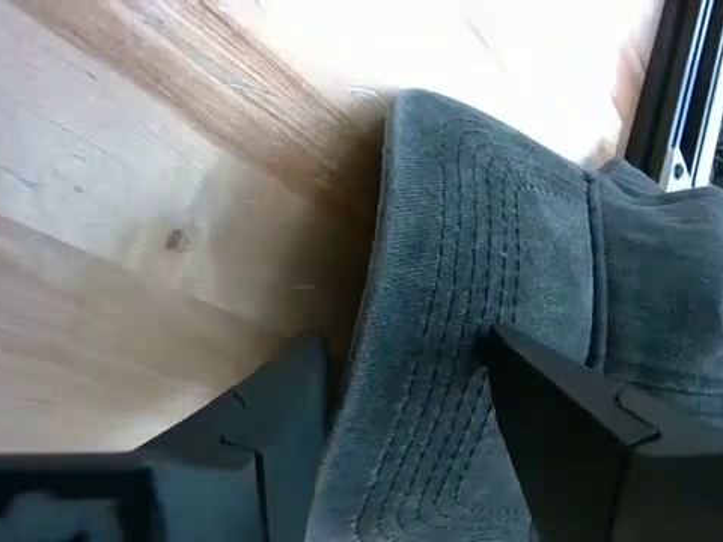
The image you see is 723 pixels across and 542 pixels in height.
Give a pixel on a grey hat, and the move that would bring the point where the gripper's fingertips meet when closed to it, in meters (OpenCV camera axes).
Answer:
[497, 286], offset (0.018, -0.014, 0.001)

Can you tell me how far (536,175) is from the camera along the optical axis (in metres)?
0.128

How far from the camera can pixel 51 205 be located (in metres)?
0.083

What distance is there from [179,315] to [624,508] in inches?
3.26

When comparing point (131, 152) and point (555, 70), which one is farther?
point (555, 70)

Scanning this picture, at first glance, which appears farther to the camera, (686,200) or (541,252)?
(686,200)

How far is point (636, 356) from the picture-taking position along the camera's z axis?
128 millimetres

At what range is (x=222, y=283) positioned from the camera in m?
0.105

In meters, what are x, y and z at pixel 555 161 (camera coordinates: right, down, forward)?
(0.054, -0.030, 0.135)

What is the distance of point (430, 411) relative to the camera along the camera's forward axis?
107 millimetres

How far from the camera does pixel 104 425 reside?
9.2 centimetres

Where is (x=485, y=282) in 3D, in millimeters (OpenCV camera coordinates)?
(28, 2, 109)

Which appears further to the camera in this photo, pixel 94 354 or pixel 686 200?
pixel 686 200

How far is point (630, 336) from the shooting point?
5.07 inches

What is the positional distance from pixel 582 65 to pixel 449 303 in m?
0.164

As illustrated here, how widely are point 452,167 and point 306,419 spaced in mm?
68

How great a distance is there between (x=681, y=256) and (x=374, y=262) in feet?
0.305

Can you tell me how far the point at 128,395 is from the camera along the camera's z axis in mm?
95
